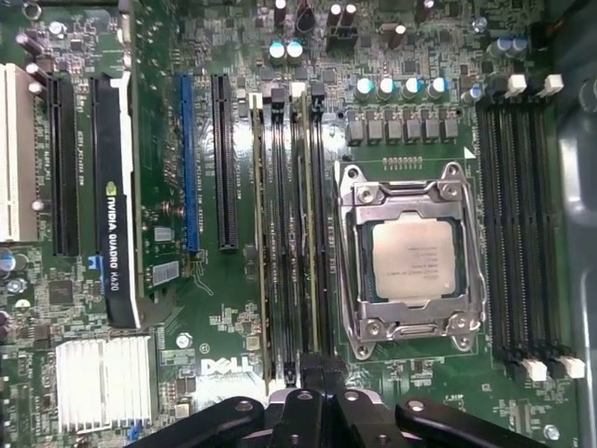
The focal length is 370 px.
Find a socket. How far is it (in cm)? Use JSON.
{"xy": [415, 257], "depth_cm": 19.3}
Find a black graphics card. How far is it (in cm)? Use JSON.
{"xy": [117, 187], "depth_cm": 12.4}
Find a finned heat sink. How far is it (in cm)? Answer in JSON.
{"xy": [103, 378], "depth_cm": 17.8}
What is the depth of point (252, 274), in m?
0.195
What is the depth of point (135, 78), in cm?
12.4
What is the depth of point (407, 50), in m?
0.204
